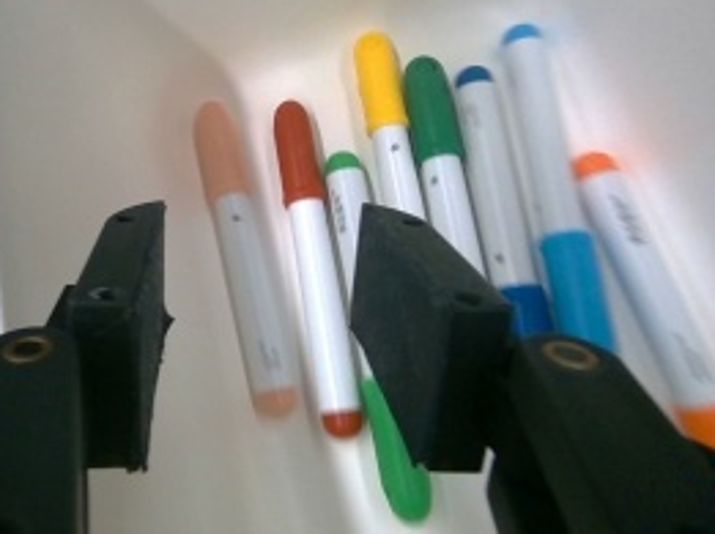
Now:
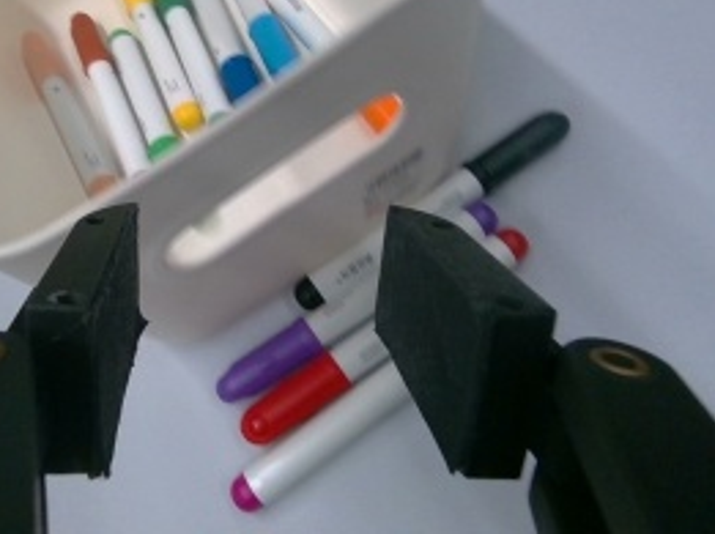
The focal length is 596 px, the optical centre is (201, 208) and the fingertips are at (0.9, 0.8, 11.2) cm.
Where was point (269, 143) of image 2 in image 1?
out of view
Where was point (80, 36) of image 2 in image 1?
[287, 141]
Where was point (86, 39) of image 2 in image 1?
[294, 149]
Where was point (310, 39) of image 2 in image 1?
[649, 310]
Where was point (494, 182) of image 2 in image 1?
out of view
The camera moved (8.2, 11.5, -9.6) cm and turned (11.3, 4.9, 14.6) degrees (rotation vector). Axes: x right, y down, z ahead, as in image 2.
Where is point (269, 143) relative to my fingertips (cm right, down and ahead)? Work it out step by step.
Same point in image 1: out of view, so can't triangulate
Depth ≈ 15.0 cm
Right of the camera = (x - centre x) · depth / focal length = (269 - 201) · 15.0 / 596 = 1.7 cm
Down from the camera = (y - centre y) · depth / focal length = (143 - 208) · 15.0 / 596 = -1.6 cm
From the fingertips = (right, down, depth) - fingertips = (1.7, -1.6, 15.0) - (0.9, 0.8, 11.2) = (0.8, -2.4, 3.8) cm
Would closing now pinch that exact spot? no
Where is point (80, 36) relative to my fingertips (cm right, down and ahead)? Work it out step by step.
Same point in image 1: (287, 141)
Lens distortion: small
Corrected for the turn = (287, 141) rotated by (-11.3, -4.9, -14.6) degrees = (231, 245)
Disparity in y = 245 - 36 = 209 px
Pixels from centre = 245 - 208 = 37 px
Depth = (focal length · move down - pixels from centre · move ahead) / disparity = (596 · 11.5 - 37 · (-9.6)) / 209 = (6854 - (-355.2)) / 209 = 7209.2 / 209 = 34.5 cm
Right of the camera = (x - centre x) · depth / focal length = (80 - 201) · 34.5 / 596 = -7.0 cm
Down from the camera = (y - centre y) · depth / focal length = (36 - 208) · 34.5 / 596 = -10.0 cm
From the fingertips = (right, down, depth) - fingertips = (-7.0, -10.0, 34.5) - (0.9, 0.8, 11.2) = (-7.9, -10.8, 23.3) cm
Would closing now pinch that exact spot? no
